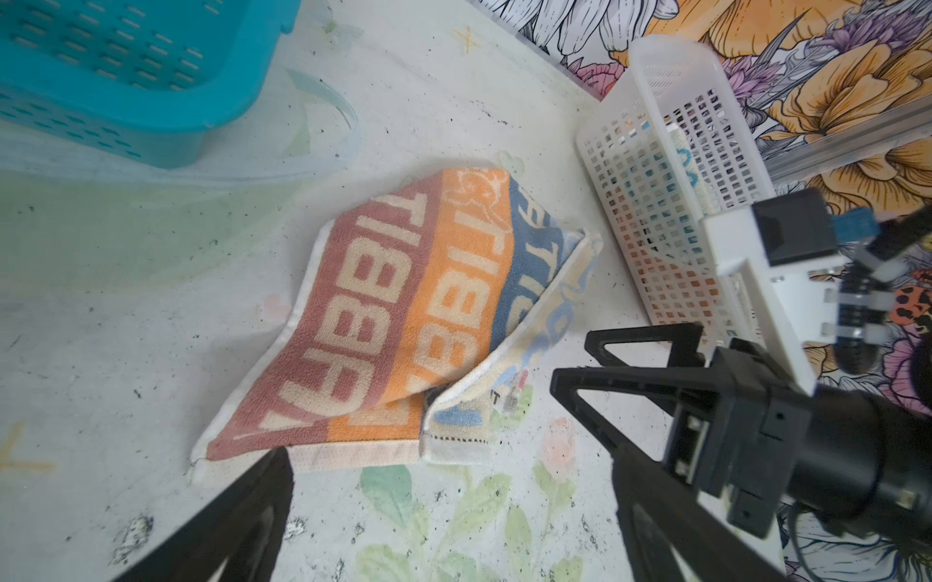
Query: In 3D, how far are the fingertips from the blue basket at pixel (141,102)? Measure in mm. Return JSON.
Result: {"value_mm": 141}
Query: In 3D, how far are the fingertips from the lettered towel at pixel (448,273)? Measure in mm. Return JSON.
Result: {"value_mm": 148}
